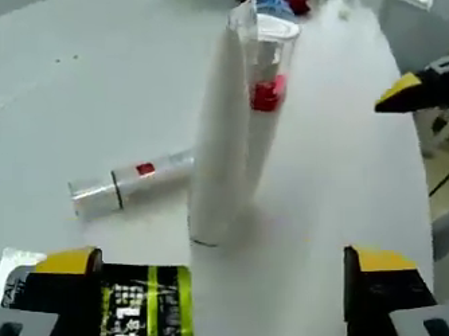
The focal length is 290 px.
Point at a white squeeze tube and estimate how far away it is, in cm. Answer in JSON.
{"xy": [218, 182], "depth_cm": 14.4}
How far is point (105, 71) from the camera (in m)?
0.43
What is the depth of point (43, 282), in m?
0.07
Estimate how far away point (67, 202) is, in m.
0.23
